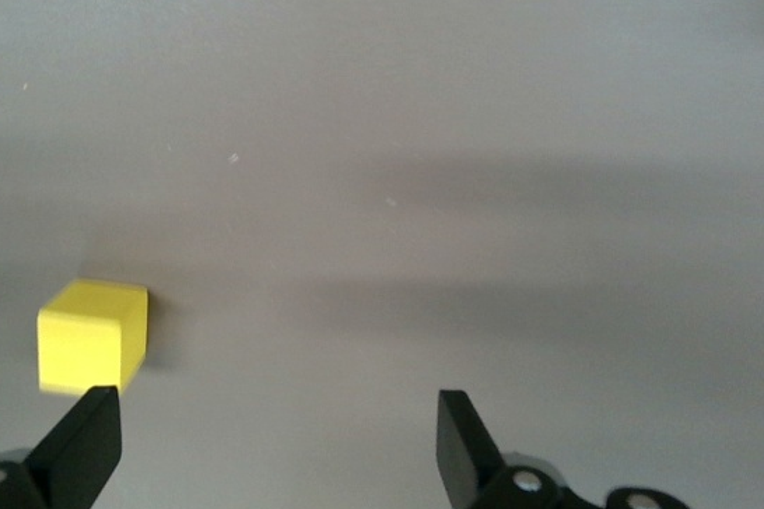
Q1. How far are the gripper fingertips from the yellow block in mm? No need to be exact. Format: JSON
A1. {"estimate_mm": 187}

